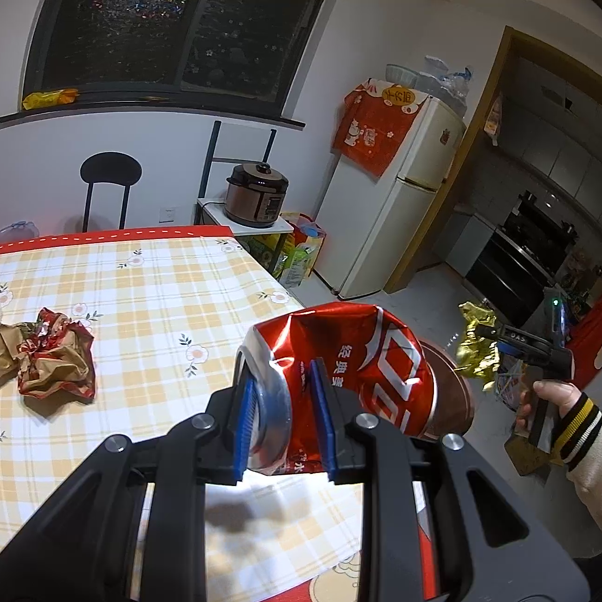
Would you need to subtract from the crumpled red-and-brown wrapper's x-coordinate to reach the centre's x?
Answer: No
Suppose the lens is sharp at the distance of the crumpled red-and-brown wrapper. Is the pressure cooker blurry from being in front of the focus or behind the focus?
Answer: Behind the focus
To set a sponge in the opposite half of the image from the part of the brown trash bin at (450, 385), should the robot put it in the right or left half?
Answer: Left
If the gripper traveled in a straight line from the camera to each object, which trip would be shorter, the crumpled red-and-brown wrapper or the pressure cooker?
Answer: The crumpled red-and-brown wrapper
Trimming a strip off just one side edge, which side, left or right, would you crop to cut out the pressure cooker but keep the crumpled red-and-brown wrapper?
Answer: Right
